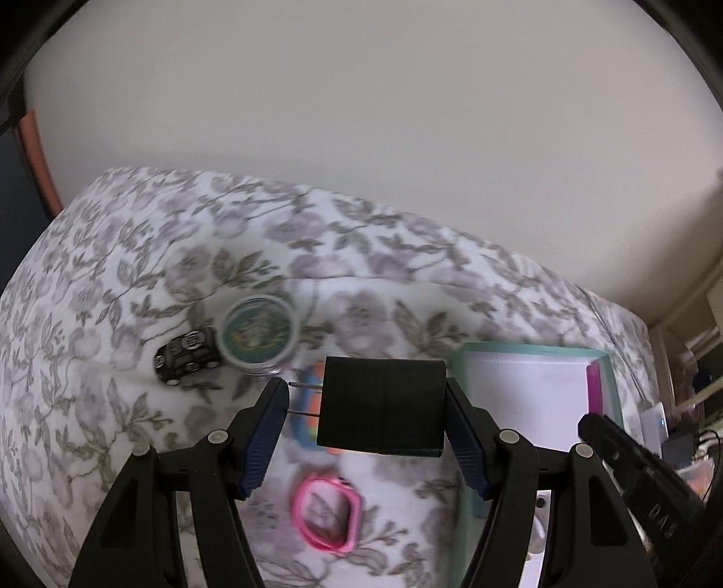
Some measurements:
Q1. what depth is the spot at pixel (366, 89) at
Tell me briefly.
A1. 25.9 cm from the camera.

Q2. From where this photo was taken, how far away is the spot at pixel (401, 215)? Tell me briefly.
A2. Around 35.6 cm.

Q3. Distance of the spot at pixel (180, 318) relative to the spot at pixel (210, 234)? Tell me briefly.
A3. ~12.3 cm

